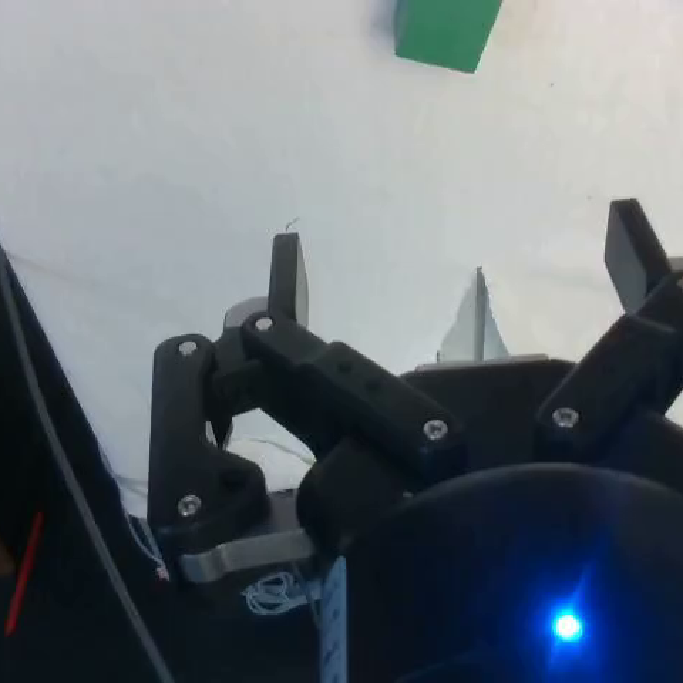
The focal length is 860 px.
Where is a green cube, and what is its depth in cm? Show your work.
Location: (438, 32)
Edge pixels: (396, 36), (488, 36)
Span in pixels = 488 − 396 = 92 px
True span ≈ 5.3 cm
Distance from the camera = focal length × true span ÷ span in pixels = 860 × 5.3 ÷ 92 = 49.5 cm
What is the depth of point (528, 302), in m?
0.727
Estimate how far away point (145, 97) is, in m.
0.592
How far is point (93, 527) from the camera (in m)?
0.641
